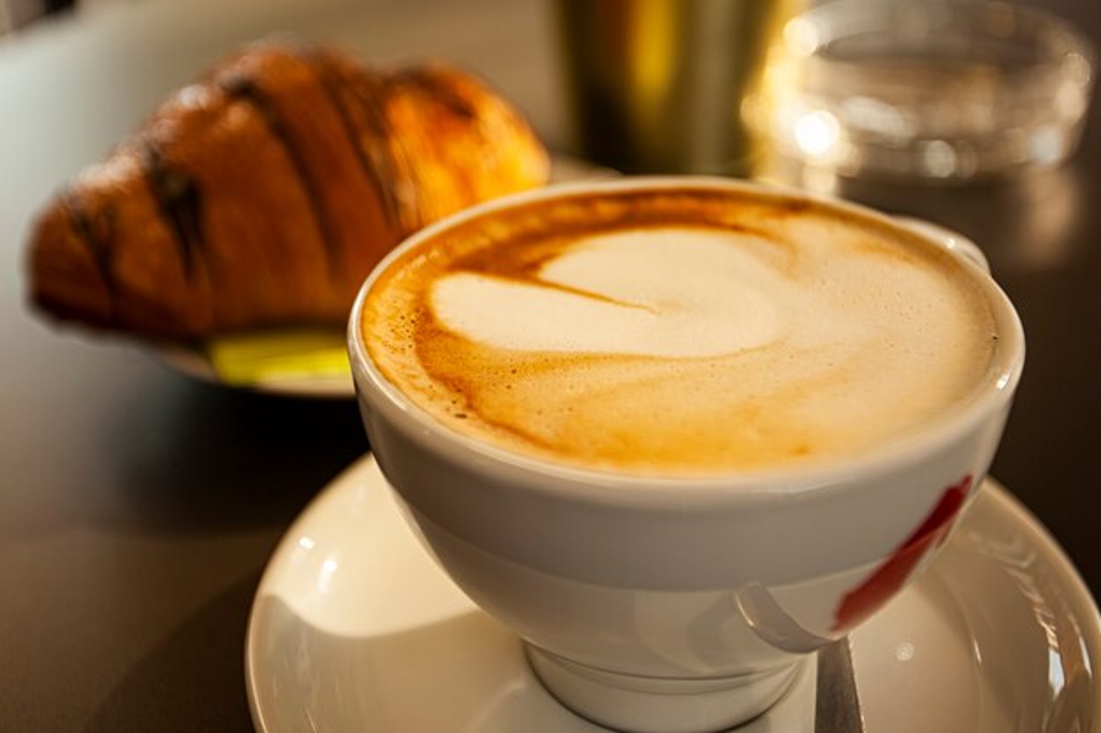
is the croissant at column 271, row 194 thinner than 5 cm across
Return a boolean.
False

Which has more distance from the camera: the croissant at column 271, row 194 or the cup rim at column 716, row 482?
croissant

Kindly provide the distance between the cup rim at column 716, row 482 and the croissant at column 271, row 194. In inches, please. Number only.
8.8

